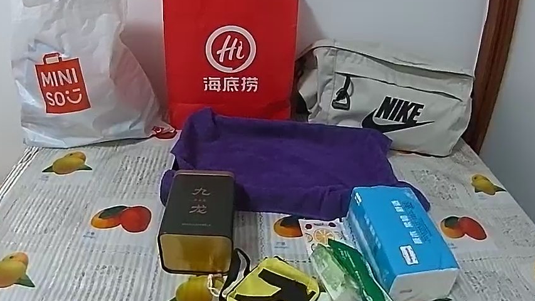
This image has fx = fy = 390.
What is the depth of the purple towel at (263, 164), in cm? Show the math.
Actual span ≈ 35.1 cm
Endpoints: (172, 152), (400, 182)
Span in the image = √((400 - 172)² + (182 - 152)²) = 230 px
Depth = focal length × actual span / span in the image = 390 × 35.1 / 230 = 59.5 cm
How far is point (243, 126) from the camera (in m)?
0.674
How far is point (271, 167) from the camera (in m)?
0.615
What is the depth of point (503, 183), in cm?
77.2
